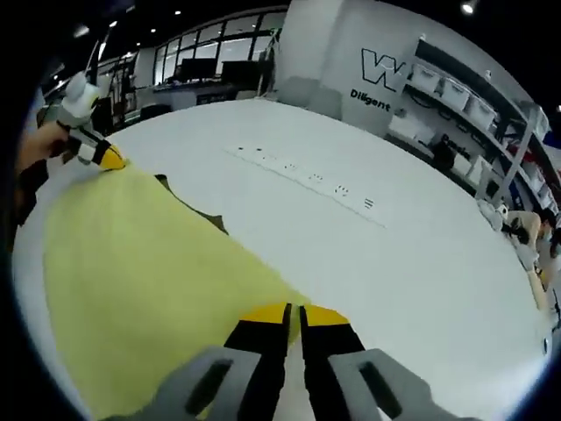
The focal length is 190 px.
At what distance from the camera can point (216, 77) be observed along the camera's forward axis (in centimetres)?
233.4

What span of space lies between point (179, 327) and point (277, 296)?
0.074m

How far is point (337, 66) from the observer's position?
166.2 cm

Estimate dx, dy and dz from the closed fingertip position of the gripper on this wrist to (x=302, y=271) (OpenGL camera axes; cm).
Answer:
(-0.1, 1.2, -2.3)

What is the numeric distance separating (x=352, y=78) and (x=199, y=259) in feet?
8.240

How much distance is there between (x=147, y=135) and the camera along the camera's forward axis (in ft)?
1.043

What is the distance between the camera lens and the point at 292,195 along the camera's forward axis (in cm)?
22.8

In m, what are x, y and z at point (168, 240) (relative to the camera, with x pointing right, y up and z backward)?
(-0.109, -0.019, -0.138)

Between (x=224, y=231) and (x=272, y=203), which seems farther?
(x=272, y=203)

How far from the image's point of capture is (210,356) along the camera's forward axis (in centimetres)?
5.2

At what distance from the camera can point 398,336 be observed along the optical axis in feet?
0.373

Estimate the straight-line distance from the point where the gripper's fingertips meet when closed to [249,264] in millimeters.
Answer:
50

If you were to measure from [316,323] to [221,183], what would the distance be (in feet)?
0.640

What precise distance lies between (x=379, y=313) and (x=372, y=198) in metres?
0.181

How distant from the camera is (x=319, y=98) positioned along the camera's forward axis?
1541 millimetres

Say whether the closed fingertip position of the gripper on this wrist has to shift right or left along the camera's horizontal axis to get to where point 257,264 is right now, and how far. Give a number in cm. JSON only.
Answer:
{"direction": "left", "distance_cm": 3.8}

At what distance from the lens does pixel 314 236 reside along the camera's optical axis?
183 mm

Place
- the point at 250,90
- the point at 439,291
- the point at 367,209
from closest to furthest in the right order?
the point at 439,291
the point at 367,209
the point at 250,90

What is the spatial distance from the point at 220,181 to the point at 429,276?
0.287 meters

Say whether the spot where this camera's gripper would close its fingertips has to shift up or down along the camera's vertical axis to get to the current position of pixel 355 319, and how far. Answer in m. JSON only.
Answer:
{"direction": "down", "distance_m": 0.023}

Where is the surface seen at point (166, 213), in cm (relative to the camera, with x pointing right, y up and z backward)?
(-12.9, 0.6, -16.0)

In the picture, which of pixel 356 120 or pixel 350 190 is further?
pixel 356 120

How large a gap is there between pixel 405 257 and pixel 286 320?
0.550 ft

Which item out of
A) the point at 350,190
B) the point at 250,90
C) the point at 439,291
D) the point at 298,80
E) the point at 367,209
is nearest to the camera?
the point at 439,291

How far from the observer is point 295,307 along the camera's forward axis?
4.69 inches

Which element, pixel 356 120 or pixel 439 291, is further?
pixel 356 120

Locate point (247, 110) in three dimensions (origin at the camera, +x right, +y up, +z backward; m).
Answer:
(-0.156, 0.393, -0.567)
